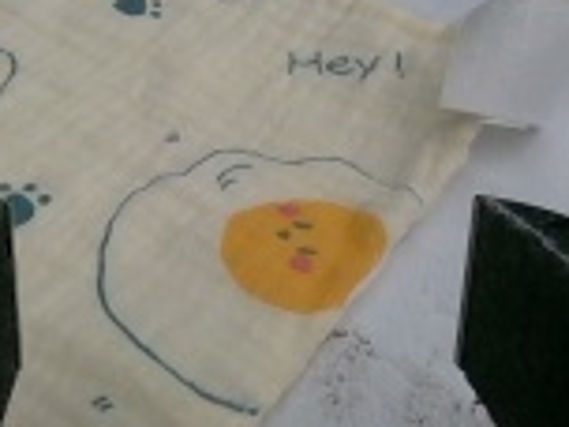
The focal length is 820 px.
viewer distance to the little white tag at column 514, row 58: 228 mm.
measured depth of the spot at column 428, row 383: 175 mm.
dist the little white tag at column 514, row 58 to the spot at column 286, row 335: 103 mm.
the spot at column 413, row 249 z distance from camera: 198 mm.
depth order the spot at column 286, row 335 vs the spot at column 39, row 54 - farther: The spot at column 39, row 54.
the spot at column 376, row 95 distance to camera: 232 mm.
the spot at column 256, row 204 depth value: 201 mm.
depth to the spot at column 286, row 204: 202 mm.
